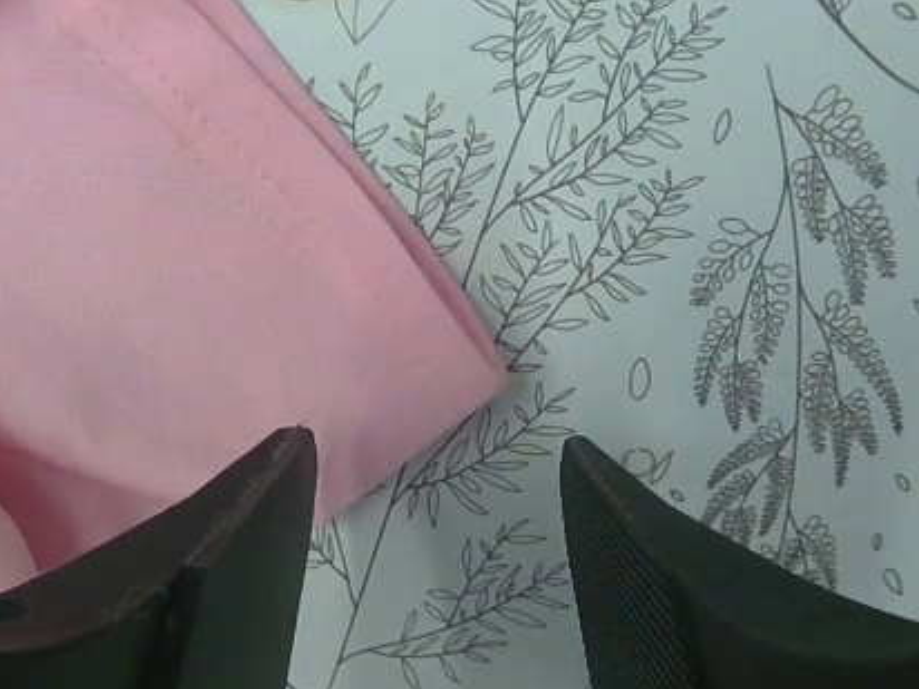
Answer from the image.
The pink cloth at (68,248) sideways from the fingers: how far in mm? Roughly is fine. Tell me briefly.
Answer: 71 mm to the left.
Depth of the pink cloth at (68,248) from the viewer in mm? Roughly is fine. Tell me briefly.
Answer: Roughly 170 mm from the viewpoint.
